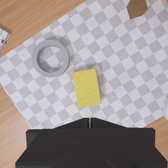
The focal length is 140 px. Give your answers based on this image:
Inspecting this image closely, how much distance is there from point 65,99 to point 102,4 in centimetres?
29.4

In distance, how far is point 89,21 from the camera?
1.292ft

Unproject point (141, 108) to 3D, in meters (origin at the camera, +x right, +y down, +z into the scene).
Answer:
(0.174, 0.075, 0.413)

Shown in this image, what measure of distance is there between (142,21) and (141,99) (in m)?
0.225

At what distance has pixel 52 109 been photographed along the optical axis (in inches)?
16.64

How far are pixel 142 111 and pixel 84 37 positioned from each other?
282mm

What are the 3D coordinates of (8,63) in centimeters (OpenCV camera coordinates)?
(-22.5, -6.2, 41.4)

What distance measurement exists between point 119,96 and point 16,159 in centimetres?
38.3

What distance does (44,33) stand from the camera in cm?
40.2

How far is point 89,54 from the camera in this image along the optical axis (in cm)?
40.3

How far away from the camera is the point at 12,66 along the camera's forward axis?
414 millimetres

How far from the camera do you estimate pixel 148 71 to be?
15.81 inches

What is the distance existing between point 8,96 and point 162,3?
20.55 inches

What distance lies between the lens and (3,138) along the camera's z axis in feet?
1.435

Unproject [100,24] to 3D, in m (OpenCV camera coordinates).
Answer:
(0.049, -0.170, 0.394)

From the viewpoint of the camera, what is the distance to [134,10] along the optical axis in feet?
1.153

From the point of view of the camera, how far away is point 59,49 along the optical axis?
0.405 m
